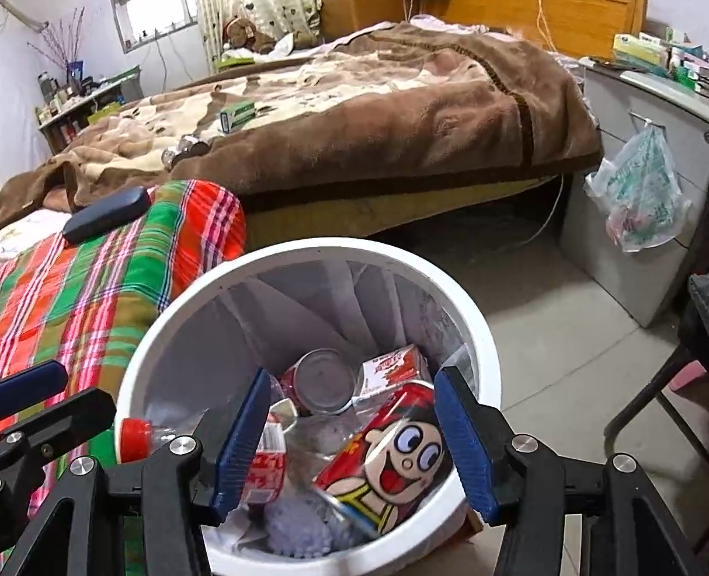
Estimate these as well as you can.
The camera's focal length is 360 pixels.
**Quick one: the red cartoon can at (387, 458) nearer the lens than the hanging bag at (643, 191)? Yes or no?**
Yes

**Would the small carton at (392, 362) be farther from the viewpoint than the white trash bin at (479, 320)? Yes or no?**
Yes

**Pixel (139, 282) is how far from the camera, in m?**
0.291 m, roughly.

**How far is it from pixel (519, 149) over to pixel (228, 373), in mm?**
Approximately 717 mm.

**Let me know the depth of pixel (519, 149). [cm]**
It's roughly 68.3 cm from the lens.

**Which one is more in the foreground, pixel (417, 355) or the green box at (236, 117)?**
That would be pixel (417, 355).

